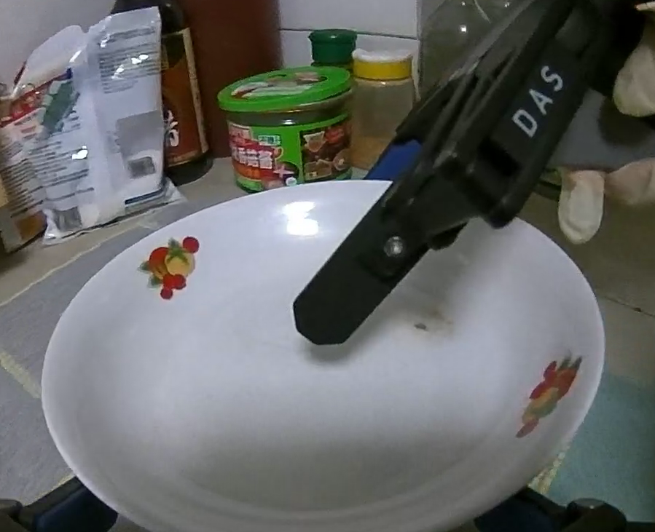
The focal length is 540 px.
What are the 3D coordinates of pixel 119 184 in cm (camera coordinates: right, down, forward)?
(-15.3, -6.3, 38.4)

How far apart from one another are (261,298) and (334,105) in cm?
23.9

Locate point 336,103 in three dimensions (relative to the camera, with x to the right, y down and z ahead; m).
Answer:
(0.007, -0.122, 0.401)

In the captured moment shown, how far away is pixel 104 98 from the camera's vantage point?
367 mm

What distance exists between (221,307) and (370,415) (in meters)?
0.069

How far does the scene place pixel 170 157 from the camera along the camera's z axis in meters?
0.437

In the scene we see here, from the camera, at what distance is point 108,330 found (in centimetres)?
16.9

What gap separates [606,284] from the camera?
1.054ft

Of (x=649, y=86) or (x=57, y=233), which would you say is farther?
(x=57, y=233)

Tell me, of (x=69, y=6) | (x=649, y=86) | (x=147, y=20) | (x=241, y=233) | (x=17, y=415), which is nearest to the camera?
(x=649, y=86)

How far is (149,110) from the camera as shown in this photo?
0.390 metres

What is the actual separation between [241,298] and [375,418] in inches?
2.73

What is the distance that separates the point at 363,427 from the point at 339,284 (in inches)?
1.75

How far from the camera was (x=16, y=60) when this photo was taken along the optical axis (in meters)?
0.402

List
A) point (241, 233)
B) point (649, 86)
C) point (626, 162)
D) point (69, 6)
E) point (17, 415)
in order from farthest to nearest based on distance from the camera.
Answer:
point (69, 6), point (17, 415), point (241, 233), point (626, 162), point (649, 86)

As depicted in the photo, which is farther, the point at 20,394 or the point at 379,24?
the point at 379,24

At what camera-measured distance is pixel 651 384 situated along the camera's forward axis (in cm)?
24.4

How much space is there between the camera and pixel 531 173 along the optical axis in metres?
0.120

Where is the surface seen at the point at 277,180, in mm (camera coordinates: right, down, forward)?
(-38, -66, 416)

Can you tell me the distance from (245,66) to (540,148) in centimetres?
39.6

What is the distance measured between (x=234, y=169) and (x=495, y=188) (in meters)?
0.346

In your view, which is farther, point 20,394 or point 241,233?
point 20,394

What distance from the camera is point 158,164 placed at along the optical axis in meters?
0.406
